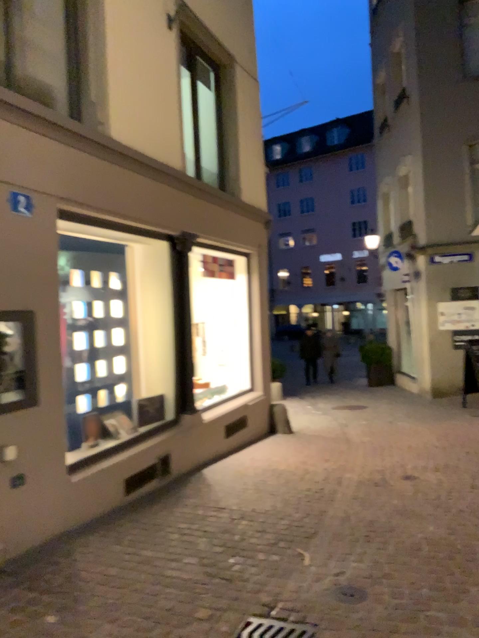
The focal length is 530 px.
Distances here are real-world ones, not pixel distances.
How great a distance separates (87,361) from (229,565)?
7.69 ft

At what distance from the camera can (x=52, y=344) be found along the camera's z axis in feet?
12.3

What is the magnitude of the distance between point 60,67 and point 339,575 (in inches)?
167

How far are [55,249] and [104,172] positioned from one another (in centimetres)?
94

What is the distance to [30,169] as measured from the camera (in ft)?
11.8

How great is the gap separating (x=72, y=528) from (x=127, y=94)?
11.9ft

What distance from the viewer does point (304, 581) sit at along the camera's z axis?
308cm

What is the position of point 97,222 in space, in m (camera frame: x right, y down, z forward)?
(-1.16, -0.74, 4.39)

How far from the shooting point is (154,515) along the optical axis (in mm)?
4203

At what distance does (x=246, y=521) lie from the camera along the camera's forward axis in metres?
4.07

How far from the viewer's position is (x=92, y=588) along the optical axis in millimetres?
3021

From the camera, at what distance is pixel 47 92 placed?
4191 millimetres

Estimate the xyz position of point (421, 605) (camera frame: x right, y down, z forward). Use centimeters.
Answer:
(95, 152, 276)

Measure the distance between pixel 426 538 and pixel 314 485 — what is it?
1484 millimetres

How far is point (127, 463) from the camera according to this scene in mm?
4633

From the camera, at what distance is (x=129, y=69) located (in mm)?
4742

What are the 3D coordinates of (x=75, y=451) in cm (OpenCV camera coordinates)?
(-142, 121, 462)
